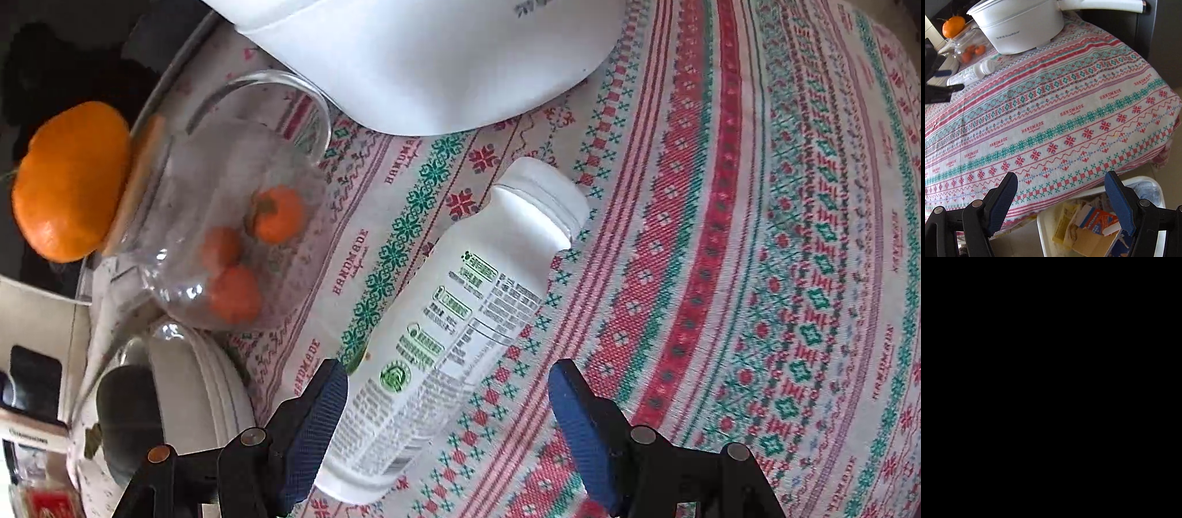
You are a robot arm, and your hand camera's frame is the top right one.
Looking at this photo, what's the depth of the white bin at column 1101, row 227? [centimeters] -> 27.3
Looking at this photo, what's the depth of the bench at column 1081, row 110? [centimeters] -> 22.0
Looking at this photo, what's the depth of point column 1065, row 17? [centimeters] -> 36.6
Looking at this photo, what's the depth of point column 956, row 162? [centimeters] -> 25.6
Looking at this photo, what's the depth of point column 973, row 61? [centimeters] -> 40.8
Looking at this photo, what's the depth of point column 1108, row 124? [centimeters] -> 19.6
